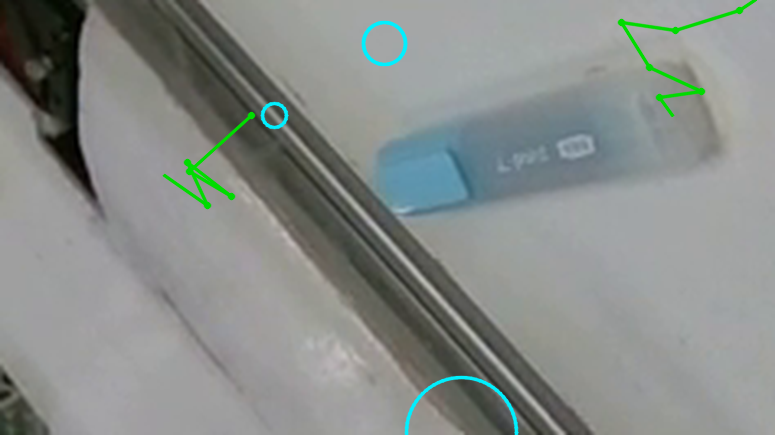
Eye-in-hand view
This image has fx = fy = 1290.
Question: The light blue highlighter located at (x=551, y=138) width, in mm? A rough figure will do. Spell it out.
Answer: twenty-four millimetres

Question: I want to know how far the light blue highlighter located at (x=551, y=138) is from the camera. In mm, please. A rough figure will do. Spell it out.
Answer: three hundred four millimetres

